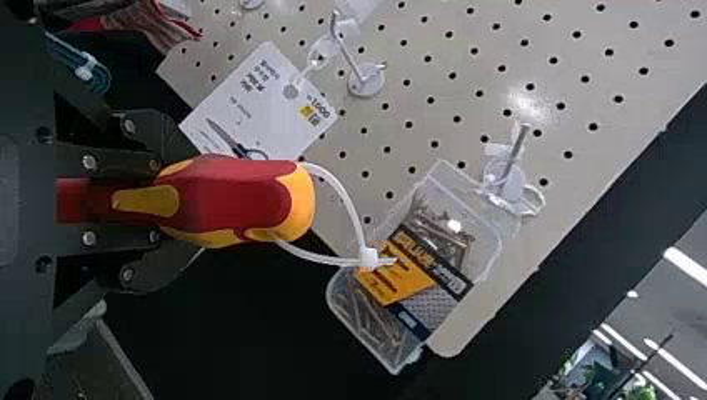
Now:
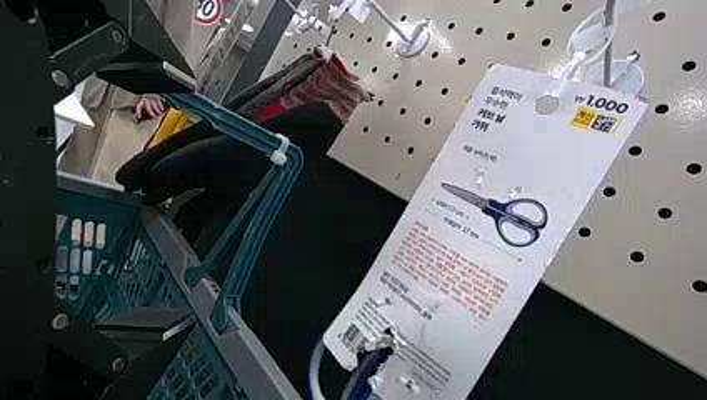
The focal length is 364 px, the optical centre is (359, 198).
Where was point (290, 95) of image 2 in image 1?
[111, 17]
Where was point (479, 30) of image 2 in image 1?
[302, 7]
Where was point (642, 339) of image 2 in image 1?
[332, 248]
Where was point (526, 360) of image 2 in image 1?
[271, 259]
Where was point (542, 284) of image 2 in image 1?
hidden
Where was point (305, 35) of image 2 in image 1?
out of view
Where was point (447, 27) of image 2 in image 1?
out of view
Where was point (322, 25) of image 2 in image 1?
out of view
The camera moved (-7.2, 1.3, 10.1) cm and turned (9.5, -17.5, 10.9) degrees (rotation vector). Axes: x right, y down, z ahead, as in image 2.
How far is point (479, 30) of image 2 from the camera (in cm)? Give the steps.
In image 1: (302, 7)
Lens distortion: small
With the camera's turn undone = (302, 7) rotated by (-9.5, 17.5, -10.9) degrees = (387, 83)
Parallax in x = 387 − 479 = -92 px
Pixels from centre = 387 − 359 = 28 px
Depth = (focal length × move right − pixels from centre × move ahead) ÷ parallax = (364 × (-7.2) − 28 × 10.1) ÷ (-92) = (-2620.8 − 282.8) ÷ (-92) = -2903.6 ÷ (-92) = 31.6 cm
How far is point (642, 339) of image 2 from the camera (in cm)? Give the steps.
In image 1: (332, 248)
Lens distortion: small
With the camera's turn undone = (332, 248) rotated by (-9.5, 17.5, -10.9) degrees = (462, 308)
Parallax in x = 462 − 642 = -180 px
Pixels from centre = 462 − 359 = 103 px
Depth = (focal length × move right − pixels from centre × move ahead) ÷ parallax = (364 × (-7.2) − 103 × 10.1) ÷ (-180) = (-2620.8 − 1040.3) ÷ (-180) = -3661.1 ÷ (-180) = 20.3 cm
